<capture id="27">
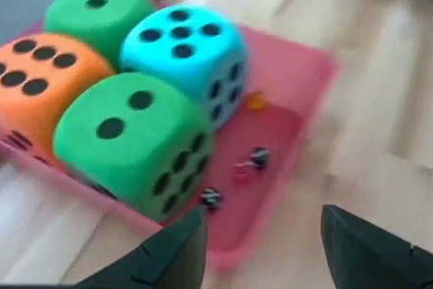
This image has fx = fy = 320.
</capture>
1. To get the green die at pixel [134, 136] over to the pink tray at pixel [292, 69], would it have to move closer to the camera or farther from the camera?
farther
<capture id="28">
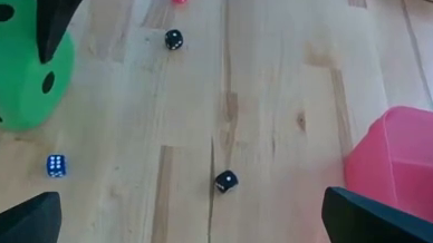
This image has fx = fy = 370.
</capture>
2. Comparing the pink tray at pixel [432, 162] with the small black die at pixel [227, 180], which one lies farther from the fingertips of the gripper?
the pink tray
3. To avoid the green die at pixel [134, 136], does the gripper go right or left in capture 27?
right
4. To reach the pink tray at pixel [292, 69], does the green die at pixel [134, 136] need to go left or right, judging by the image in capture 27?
right
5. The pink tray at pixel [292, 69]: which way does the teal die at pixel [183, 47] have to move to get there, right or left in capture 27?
right
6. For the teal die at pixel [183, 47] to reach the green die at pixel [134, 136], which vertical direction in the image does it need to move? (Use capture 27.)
down
